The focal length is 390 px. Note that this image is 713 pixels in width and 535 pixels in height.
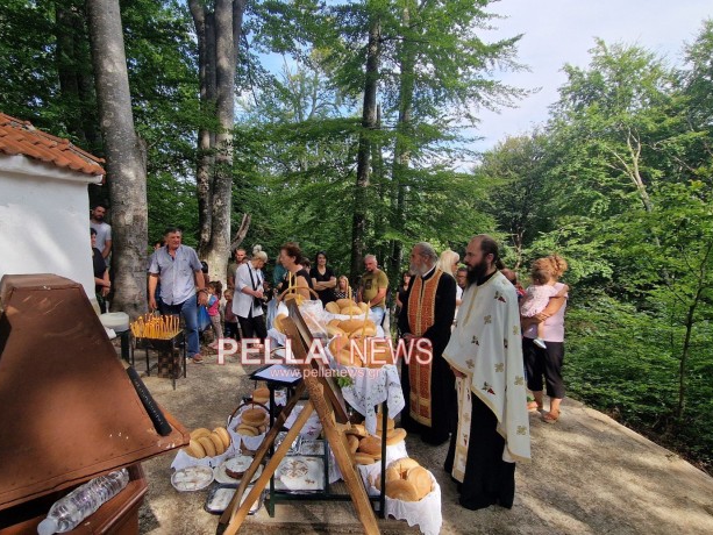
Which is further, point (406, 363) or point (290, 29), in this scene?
point (290, 29)

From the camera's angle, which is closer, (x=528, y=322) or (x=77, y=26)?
(x=528, y=322)

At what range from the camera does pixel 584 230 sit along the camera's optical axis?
16.5 metres

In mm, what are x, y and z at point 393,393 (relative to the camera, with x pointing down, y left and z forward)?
(924, -246, 2885)

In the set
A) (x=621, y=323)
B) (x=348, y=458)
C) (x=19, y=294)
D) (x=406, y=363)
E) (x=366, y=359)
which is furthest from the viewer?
(x=621, y=323)

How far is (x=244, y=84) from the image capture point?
1157 cm

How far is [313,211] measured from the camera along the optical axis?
1036cm

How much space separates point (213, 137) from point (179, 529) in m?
8.55

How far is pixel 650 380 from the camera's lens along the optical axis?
6.68 m

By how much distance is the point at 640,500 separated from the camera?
11.4 feet

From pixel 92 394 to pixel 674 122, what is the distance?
24.7 metres

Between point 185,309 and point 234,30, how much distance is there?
7145mm

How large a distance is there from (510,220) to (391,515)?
2216 cm

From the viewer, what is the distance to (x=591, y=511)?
10.7ft

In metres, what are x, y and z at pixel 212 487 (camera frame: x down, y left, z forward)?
(1.76, 1.17, 2.99)

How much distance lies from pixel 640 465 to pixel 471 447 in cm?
203

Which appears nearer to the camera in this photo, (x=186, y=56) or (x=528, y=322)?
(x=528, y=322)

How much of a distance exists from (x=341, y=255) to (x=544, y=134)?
17.7m

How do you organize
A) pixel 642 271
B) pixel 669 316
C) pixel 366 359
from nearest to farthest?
pixel 366 359, pixel 642 271, pixel 669 316

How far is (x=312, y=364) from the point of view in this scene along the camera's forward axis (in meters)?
2.26

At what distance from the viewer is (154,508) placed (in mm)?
2706

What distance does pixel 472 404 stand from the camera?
3275 mm

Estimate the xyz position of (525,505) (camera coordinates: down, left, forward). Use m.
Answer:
(1.89, -1.30, 3.25)
